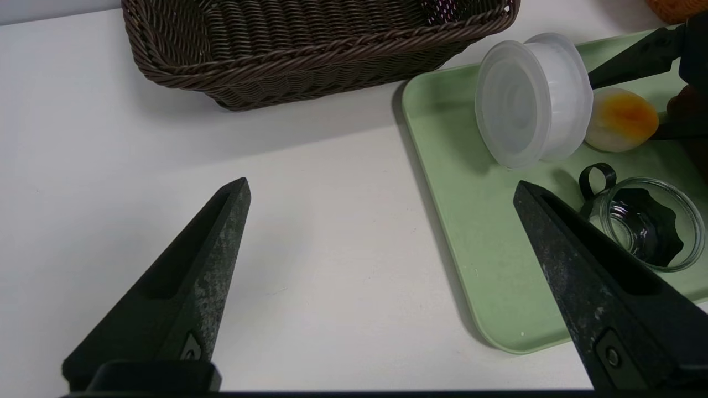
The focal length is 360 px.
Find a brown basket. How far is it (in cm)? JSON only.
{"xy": [365, 54], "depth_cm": 26.1}
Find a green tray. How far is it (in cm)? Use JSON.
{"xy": [473, 184], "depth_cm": 33.3}
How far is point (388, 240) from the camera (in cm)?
31.5
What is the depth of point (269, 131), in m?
0.349
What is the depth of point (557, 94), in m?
0.251
